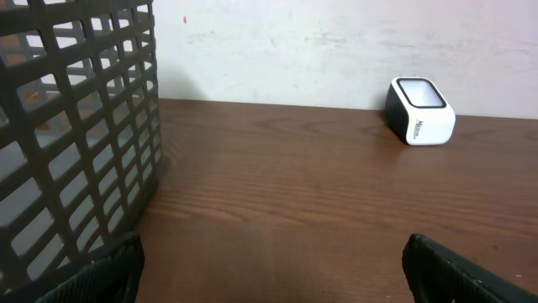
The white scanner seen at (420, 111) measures 12 centimeters across.
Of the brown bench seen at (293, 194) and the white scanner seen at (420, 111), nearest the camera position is the brown bench.
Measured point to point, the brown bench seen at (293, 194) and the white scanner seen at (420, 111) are 27 centimeters apart.
